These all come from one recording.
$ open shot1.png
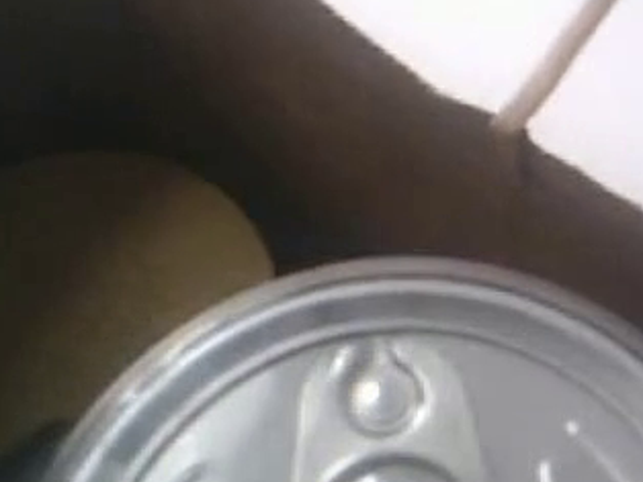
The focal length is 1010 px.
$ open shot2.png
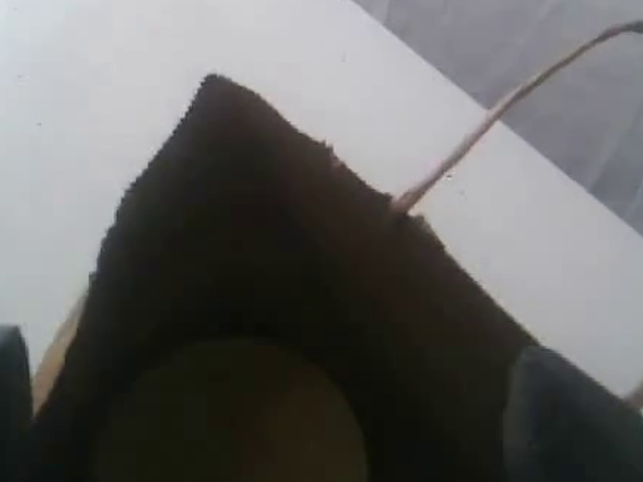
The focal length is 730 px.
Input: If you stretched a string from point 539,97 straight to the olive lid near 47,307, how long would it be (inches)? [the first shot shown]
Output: Roughly 11.5in.
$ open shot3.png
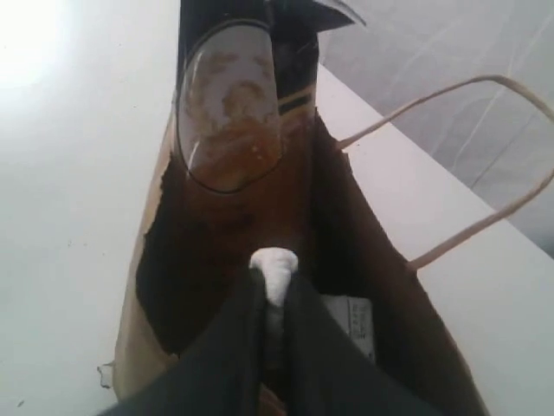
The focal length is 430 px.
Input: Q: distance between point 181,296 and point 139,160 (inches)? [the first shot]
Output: Roughly 1.5in.
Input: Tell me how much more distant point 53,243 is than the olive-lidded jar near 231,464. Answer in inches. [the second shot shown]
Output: Roughly 8.7in.
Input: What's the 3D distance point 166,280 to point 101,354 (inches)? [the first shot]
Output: Roughly 0.9in.
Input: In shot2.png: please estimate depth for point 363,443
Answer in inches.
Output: Roughly 9.9in.
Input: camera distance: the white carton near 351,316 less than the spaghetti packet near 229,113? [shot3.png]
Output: No.
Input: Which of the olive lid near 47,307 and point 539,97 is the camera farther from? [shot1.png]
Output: Point 539,97.
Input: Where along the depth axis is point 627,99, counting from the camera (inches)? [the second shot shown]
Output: Roughly 24.1in.
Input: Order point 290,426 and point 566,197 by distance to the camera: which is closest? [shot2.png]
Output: Point 290,426.
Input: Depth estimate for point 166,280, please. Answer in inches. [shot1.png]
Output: Roughly 9.5in.
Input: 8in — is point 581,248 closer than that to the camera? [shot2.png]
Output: No.
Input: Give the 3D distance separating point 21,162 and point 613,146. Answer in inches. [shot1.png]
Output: Roughly 11.3in.
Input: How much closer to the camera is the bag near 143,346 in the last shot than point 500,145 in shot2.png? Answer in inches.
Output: 16.5in.
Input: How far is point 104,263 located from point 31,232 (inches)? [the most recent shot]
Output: Roughly 3.3in.
